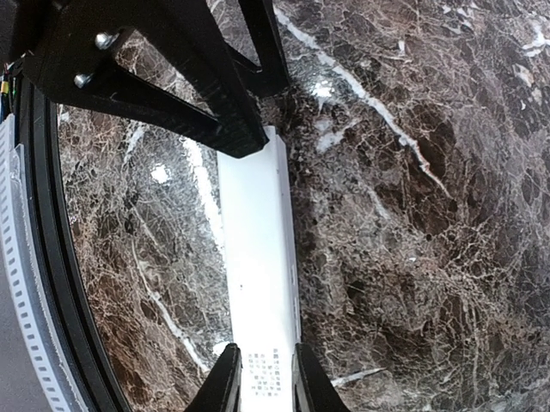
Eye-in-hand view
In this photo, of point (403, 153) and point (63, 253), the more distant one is point (63, 253).
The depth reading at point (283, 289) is 12.3 centimeters.
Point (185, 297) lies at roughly 16.3 centimeters from the camera.
